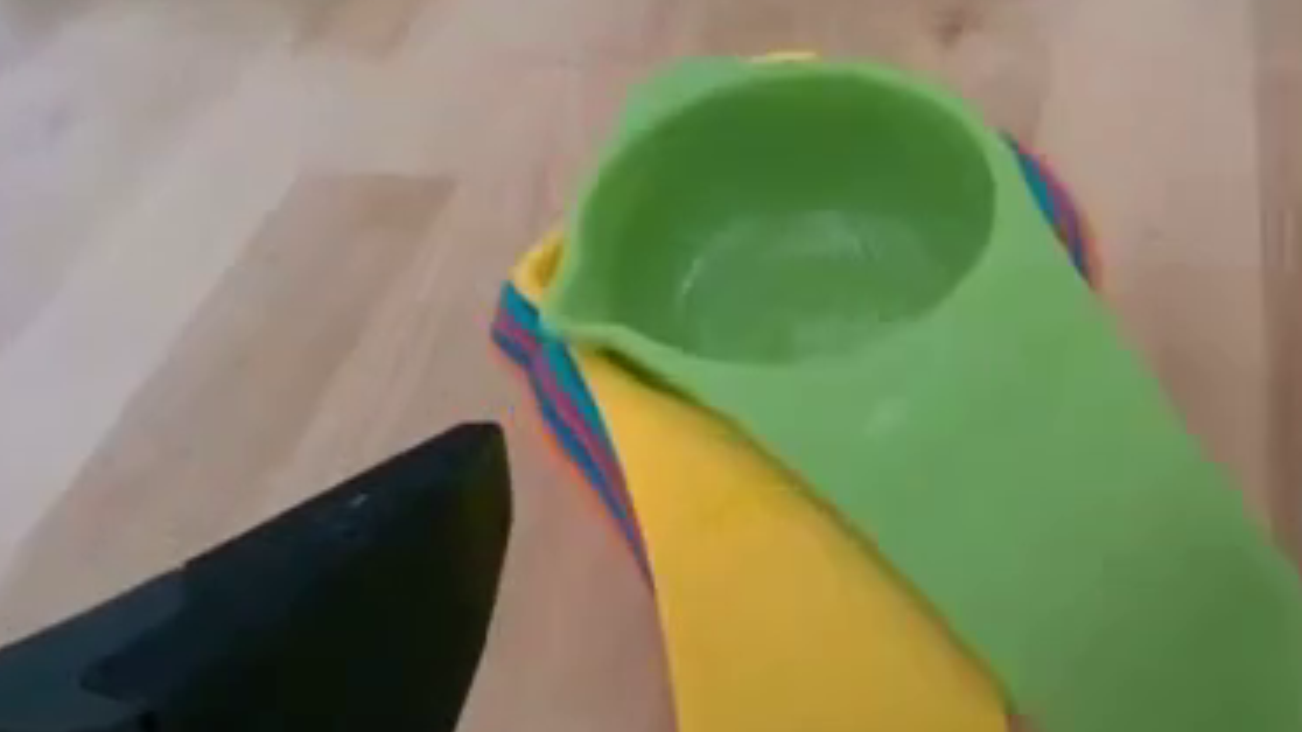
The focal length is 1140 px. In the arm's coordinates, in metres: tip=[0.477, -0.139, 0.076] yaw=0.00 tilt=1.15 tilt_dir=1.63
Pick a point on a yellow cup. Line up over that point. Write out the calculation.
Yellow cup: at (803, 667)
Where the gripper would land: (917, 563)
Gap right in the image ~ -0.012 m
Gap up in the image ~ -0.009 m
Image right, in the arm's axes = (cos(yaw), sin(yaw)) = (cos(0.00), sin(0.00)) = (1.000, 0.000)
Image up, in the arm's axes = (-sin(yaw), cos(yaw)) = (0.000, 1.000)
Move = gap right * image right + gap up * image up = -0.012 * (1.000, 0.000) + (-0.009) * (0.000, 1.000) = (-0.012, -0.009) m
New position = tip + move = (0.477, -0.139) + (-0.012, -0.009) = (0.465, -0.148) m
Distance to move = sqrt((-0.012)**2 + (-0.009)**2) = 0.015 m
Lined up already (within 0.02 m)? 0.015 < 0.02, so yes
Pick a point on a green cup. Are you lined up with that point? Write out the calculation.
Green cup: at (792, 278)
Where the gripper would land: (917, 563)
Gap right in the image ~ -0.015 m
Gap up in the image ~ 0.060 m
Image right, in the arm's axes = (cos(yaw), sin(yaw)) = (cos(0.00), sin(0.00)) = (1.000, 0.000)
Image up, in the arm's axes = (-sin(yaw), cos(yaw)) = (0.000, 1.000)
Move = gap right * image right + gap up * image up = -0.015 * (1.000, 0.000) + 0.060 * (0.000, 1.000) = (-0.015, 0.060) m
New position = tip + move = (0.477, -0.139) + (-0.015, 0.060) = (0.462, -0.079) m
Distance to move = sqrt((-0.015)**2 + 0.060**2) = 0.062 m
Lined up (within 0.02 m)? 0.062 >= 0.02, so no
